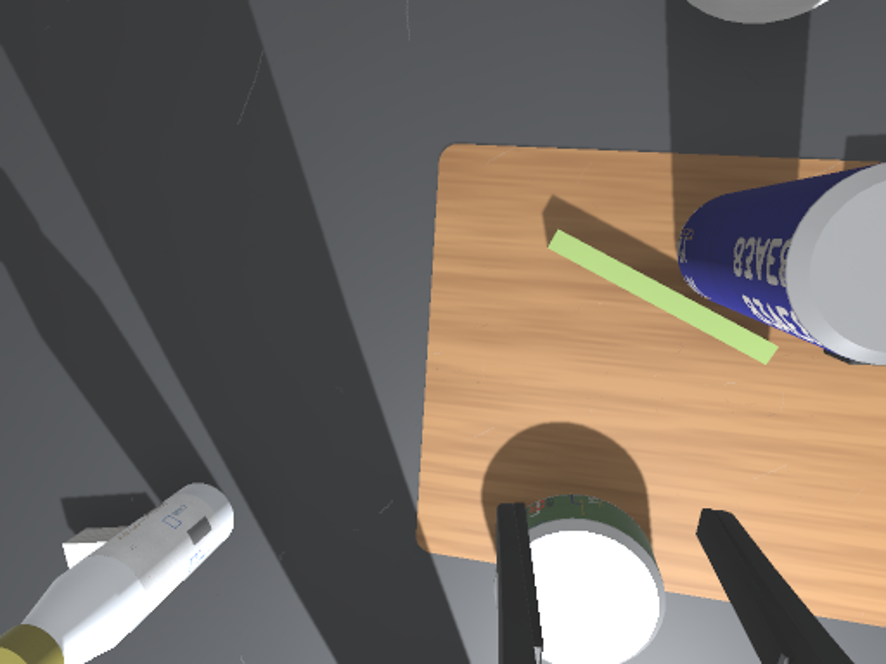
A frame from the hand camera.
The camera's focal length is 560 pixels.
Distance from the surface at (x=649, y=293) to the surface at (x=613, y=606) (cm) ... 15.6
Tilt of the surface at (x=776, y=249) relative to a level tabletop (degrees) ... 90
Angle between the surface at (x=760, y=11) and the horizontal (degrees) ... 90
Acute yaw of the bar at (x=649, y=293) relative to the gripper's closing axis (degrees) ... 27
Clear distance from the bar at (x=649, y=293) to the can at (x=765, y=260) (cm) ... 0.4
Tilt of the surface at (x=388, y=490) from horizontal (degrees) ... 0
